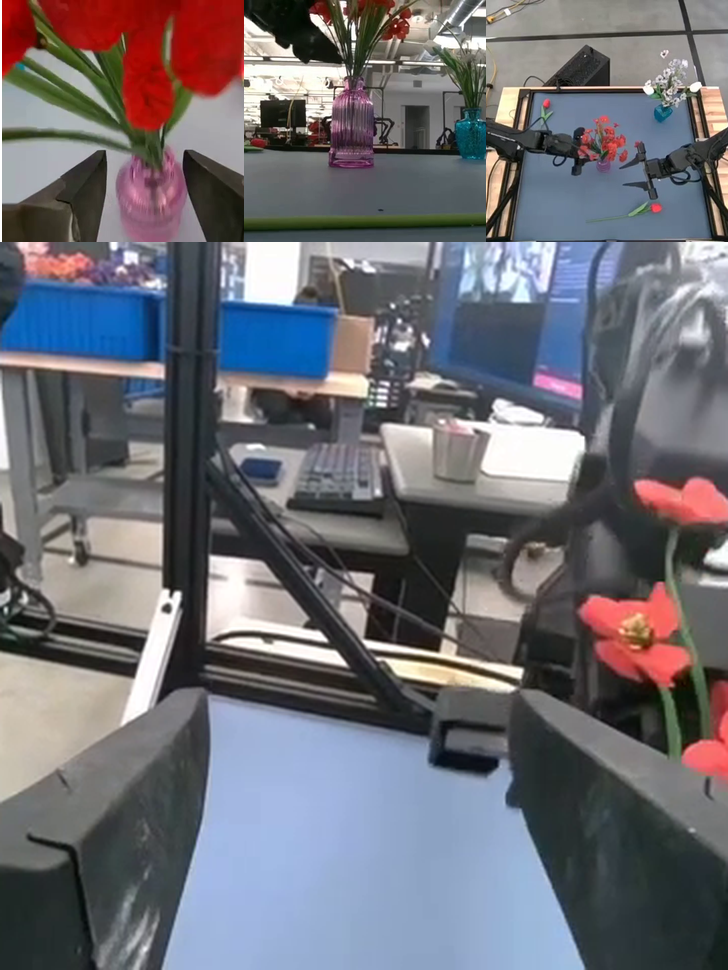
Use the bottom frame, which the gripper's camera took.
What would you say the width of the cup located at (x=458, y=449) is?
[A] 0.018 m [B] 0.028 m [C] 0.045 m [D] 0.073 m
D
